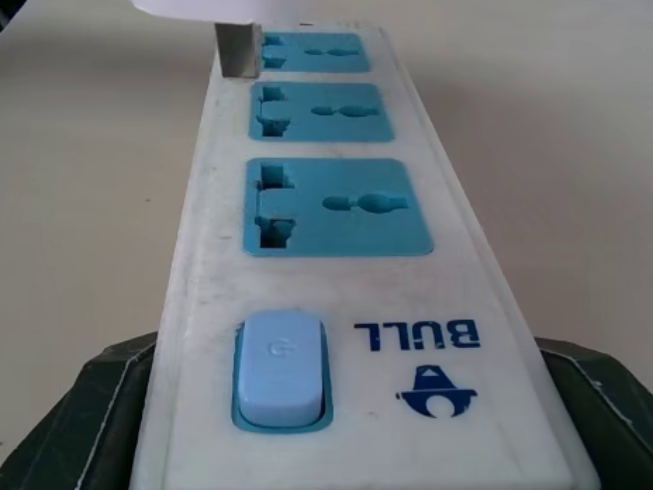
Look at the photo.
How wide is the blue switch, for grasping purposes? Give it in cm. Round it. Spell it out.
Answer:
one centimetre
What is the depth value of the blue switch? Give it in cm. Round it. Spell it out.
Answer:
seven centimetres
